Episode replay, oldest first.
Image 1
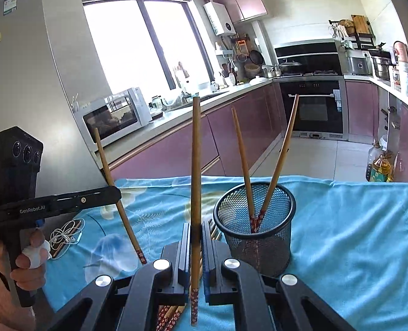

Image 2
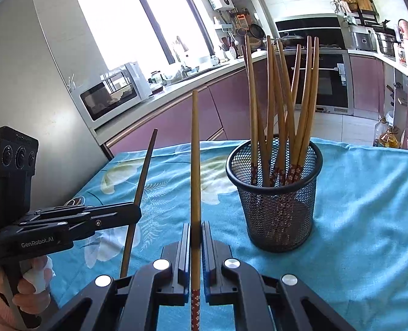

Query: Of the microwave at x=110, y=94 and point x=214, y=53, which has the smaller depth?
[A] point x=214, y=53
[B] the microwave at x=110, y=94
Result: B
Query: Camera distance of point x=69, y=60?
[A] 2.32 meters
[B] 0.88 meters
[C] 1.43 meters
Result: B
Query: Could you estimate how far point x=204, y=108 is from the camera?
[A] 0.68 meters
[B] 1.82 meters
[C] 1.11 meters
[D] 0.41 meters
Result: C
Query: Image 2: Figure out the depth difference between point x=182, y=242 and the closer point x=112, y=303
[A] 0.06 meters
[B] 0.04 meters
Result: B
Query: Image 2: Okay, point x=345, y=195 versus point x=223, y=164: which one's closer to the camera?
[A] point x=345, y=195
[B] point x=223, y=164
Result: A
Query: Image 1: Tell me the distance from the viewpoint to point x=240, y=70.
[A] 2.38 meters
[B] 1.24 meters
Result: A
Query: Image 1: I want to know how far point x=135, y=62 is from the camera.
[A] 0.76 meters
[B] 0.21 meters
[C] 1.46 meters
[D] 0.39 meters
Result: C
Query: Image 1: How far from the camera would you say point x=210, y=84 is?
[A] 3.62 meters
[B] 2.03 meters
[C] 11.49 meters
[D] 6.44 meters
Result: B
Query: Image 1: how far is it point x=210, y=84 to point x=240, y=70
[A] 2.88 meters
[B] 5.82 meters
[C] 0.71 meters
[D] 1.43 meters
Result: C
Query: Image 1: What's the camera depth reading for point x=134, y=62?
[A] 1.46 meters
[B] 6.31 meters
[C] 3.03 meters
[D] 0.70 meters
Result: A
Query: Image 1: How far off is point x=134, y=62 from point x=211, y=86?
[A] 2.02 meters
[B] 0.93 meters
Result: B
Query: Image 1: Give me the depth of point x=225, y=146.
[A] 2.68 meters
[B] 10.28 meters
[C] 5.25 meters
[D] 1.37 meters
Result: D
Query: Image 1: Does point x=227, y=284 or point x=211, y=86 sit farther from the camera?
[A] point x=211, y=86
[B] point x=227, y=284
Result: A
